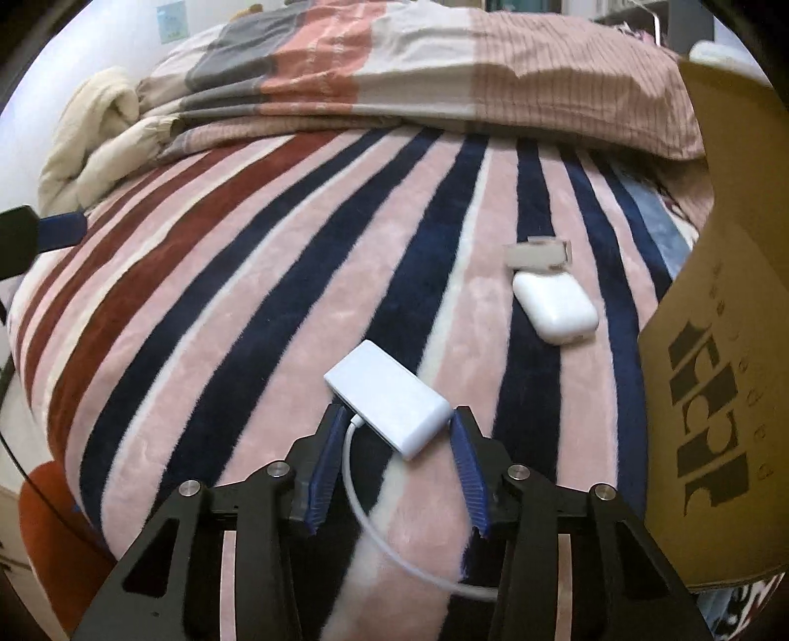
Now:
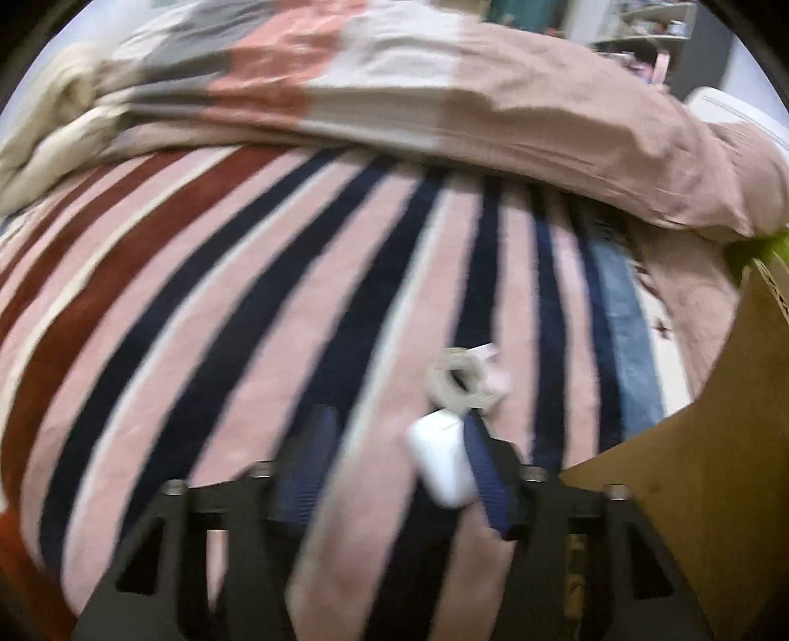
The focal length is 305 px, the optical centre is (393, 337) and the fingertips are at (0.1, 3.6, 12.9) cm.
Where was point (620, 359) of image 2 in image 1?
[666, 260]
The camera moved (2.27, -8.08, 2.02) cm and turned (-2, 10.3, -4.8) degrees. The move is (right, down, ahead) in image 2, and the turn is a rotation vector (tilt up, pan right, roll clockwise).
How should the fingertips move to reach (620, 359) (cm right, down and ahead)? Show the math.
Same point in image 1: (666, 260)
Lens distortion: too large to triangulate
Depth by eye ~ 21.9 cm
Right of the camera ~ 20.5 cm
Down from the camera ~ 2.0 cm
Offset = (right, down, depth) - fingertips = (20.5, 2.0, 21.9) - (0.1, 3.6, 12.9) = (20.4, -1.6, 9.0) cm
Between the fingers? no
